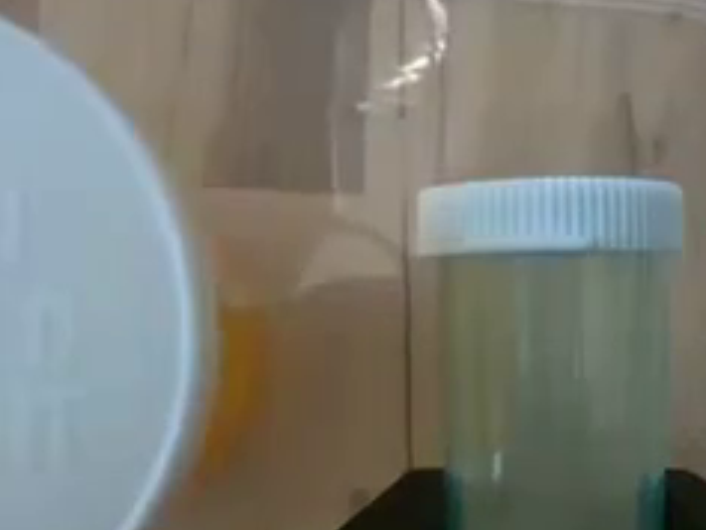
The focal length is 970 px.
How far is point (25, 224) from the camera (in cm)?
6.3
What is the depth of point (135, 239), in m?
0.064
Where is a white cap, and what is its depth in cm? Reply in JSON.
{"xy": [510, 212], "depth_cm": 8.9}
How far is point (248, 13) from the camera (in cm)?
13.5
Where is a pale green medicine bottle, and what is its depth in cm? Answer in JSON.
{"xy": [558, 248], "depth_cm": 8.9}
